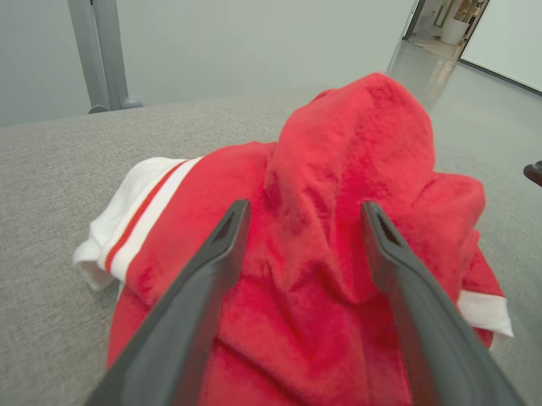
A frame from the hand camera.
1. depth of the surface at <57, 256>
1) 5 centimetres 2) 9 centimetres 3) 17 centimetres
3
2. Work out how far the surface at <437, 22> is from the surface at <57, 256>.
1) 1935 centimetres 2) 458 centimetres 3) 1197 centimetres 4) 741 centimetres
2
3. What is the distance between the surface at <301, 69> and the surface at <11, 213>, measured point to point?
1) 147 centimetres 2) 82 centimetres
2
4. Estimate the distance from the camera to the surface at <493, 174>.
1) 5 centimetres 2) 10 centimetres 3) 19 centimetres 4) 38 centimetres
4
5. Which one's nearer, the surface at <301, 69> or the surface at <11, 213>?
1) the surface at <11, 213> 2) the surface at <301, 69>
1
